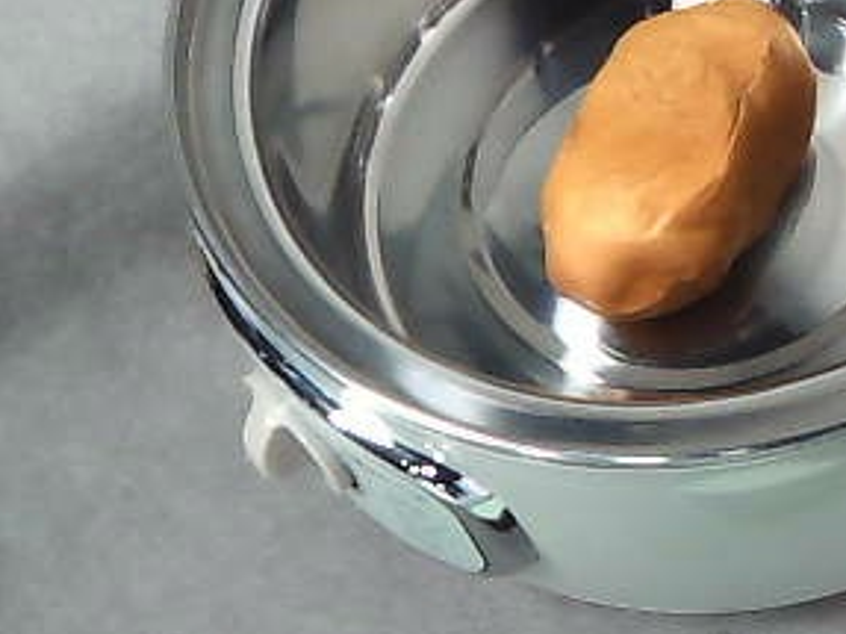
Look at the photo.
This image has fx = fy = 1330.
the potato estimated length	0.089 m
the potato width (real)	0.058 m
